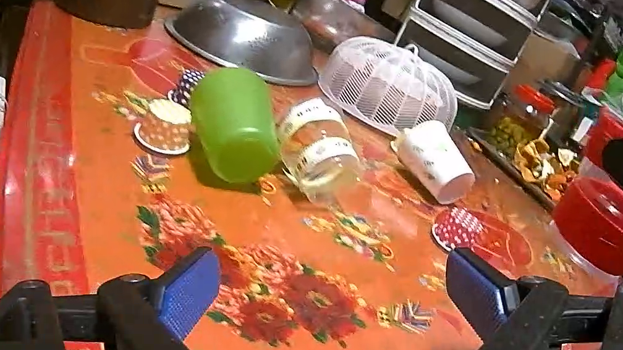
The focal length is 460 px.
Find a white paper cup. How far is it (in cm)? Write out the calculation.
Pixel: (426, 147)
Endpoints: (413, 128), (457, 199)
Size in the image = sqrt((457 - 413)**2 + (199 - 128)**2) = 84 px
Physical size ~ 9.5 cm
Distance = focal length * physical size / size in the image = 460 * 9.5 / 84 = 52.0 cm
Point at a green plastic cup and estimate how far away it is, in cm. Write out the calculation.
Pixel: (230, 103)
Endpoints: (223, 67), (244, 183)
Size in the image = sqrt((244 - 223)**2 + (183 - 67)**2) = 118 px
Physical size ~ 9.7 cm
Distance = focal length * physical size / size in the image = 460 * 9.7 / 118 = 37.8 cm
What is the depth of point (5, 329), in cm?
7.3
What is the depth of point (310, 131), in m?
0.38
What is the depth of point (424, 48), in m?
0.85
